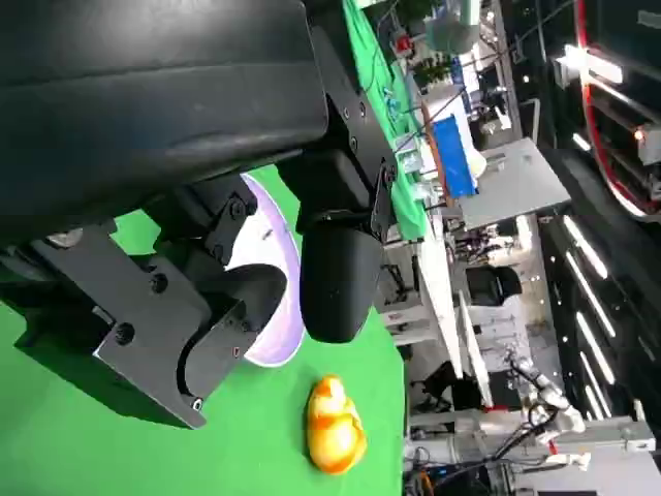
Q: How far does the point at x=277, y=452 lie from the point of view of this shot?
A: 39 centimetres
Q: In three-dimensional space, how far apart are the point at x=423, y=366 and the point at x=530, y=465?
A: 130 centimetres
Q: What's the z-distance of the point at x=579, y=174 from the camera?
A: 440 centimetres
